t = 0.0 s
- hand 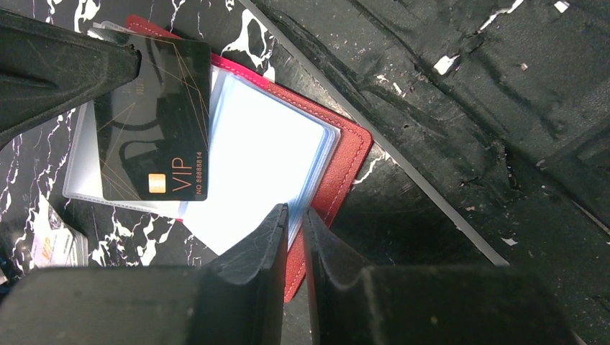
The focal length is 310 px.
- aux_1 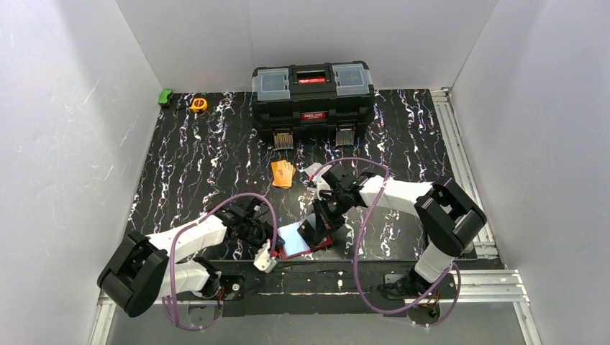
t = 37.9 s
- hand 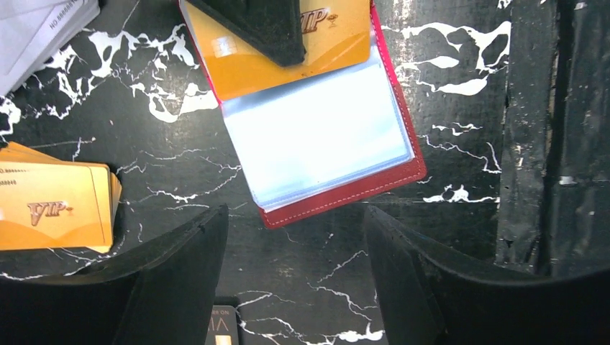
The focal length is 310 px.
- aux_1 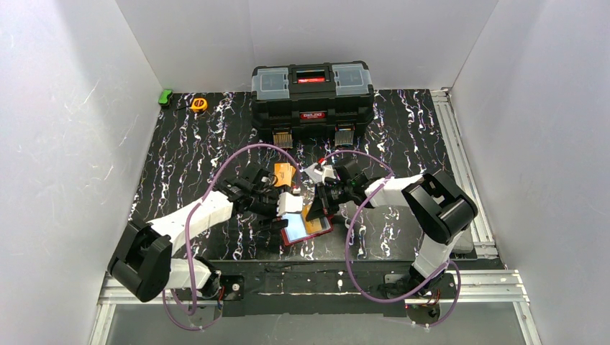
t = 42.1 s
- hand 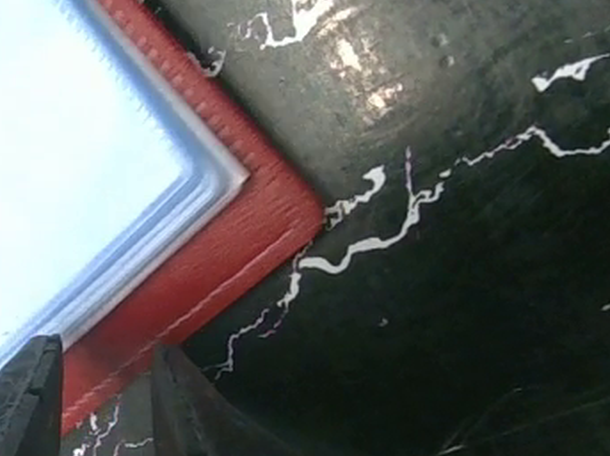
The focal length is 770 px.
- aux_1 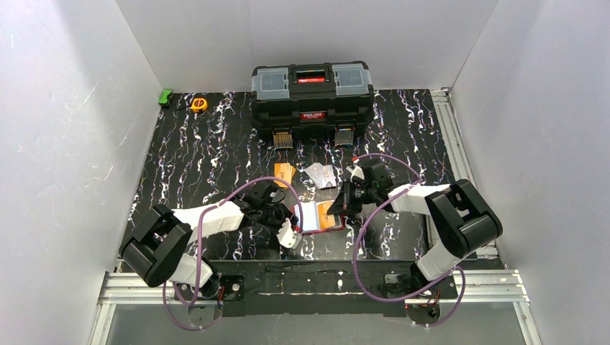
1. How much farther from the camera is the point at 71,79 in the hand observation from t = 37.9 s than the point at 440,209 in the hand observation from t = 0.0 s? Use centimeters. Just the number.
7.4
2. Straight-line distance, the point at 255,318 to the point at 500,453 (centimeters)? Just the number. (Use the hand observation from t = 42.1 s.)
4.6
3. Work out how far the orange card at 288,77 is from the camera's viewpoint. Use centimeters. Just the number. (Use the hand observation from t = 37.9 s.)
16.4
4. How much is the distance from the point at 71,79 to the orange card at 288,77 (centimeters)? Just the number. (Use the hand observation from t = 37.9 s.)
14.8
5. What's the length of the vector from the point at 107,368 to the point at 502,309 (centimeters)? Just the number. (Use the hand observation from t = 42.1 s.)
7.2
